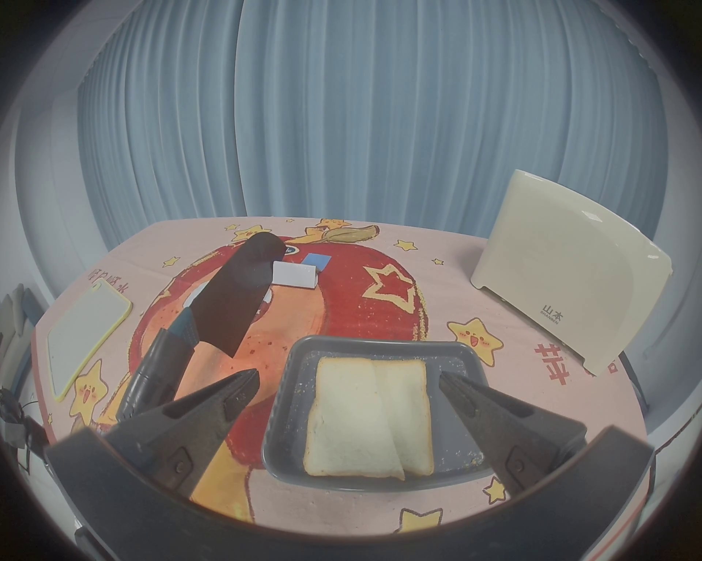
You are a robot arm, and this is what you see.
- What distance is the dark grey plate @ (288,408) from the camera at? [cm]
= 11.3
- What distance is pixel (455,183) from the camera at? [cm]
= 73.9
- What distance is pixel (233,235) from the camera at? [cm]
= 35.4
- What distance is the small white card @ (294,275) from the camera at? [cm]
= 22.1
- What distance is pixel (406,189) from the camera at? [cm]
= 79.1
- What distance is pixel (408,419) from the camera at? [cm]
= 10.0
